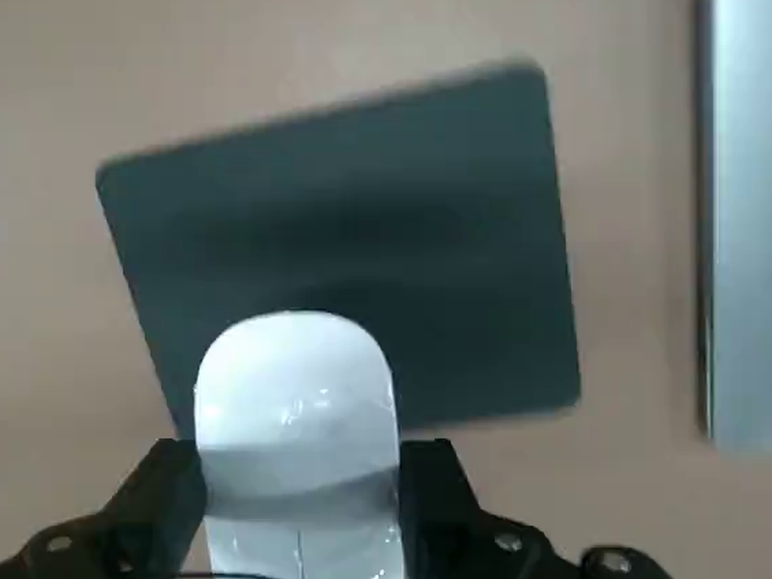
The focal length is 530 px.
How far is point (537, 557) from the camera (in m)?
0.094
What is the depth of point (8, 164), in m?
0.252
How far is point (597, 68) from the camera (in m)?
0.217
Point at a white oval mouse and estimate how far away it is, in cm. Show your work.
Location: (298, 441)
Opposite edges: (202, 468), (397, 459)
Span in the image = √((397 - 202)² + (468 - 459)²) = 195 px
Physical span ≈ 5.1 cm
Distance = focal length × physical span / span in the image = 530 × 5.1 / 195 = 13.9 cm
